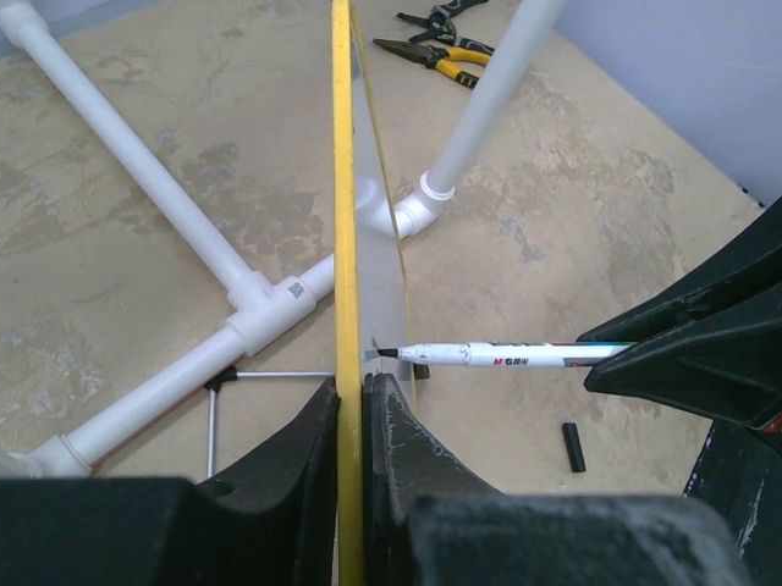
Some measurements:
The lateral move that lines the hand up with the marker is 1.7in to the right.
